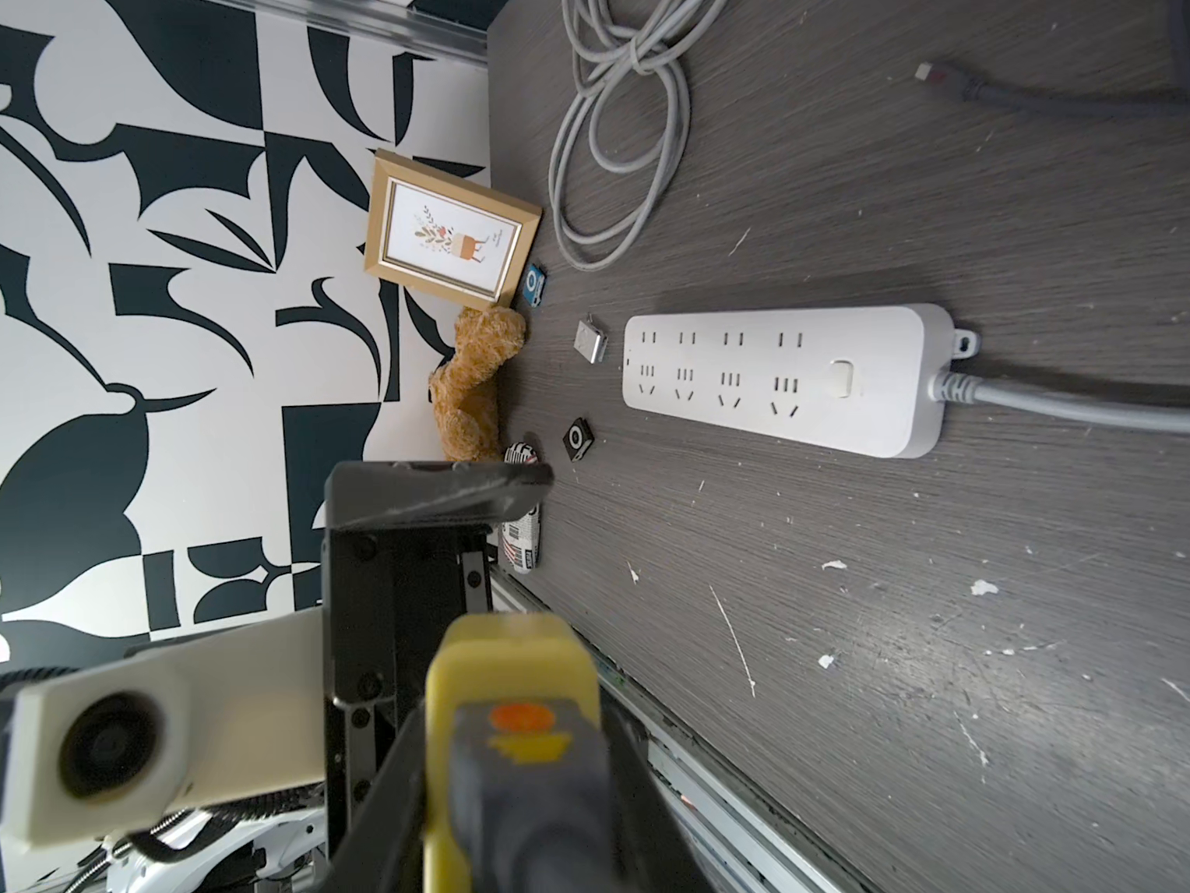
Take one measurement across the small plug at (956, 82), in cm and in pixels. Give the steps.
Actual size ≈ 3.0 cm
Edge pixels: (920, 64), (977, 93)
Apparent size = √((977 - 920)² + (93 - 64)²) = 64 px
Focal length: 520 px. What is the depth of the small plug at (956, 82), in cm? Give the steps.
Distance = focal length × actual size / apparent size = 520 × 3.0 / 64 = 24.4 cm
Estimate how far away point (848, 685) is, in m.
0.327
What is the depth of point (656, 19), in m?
0.402
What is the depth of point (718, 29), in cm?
37.6
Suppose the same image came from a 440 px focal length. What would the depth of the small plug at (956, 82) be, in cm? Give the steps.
Distance = focal length × actual size / apparent size = 440 × 3.0 / 64 = 20.6 cm
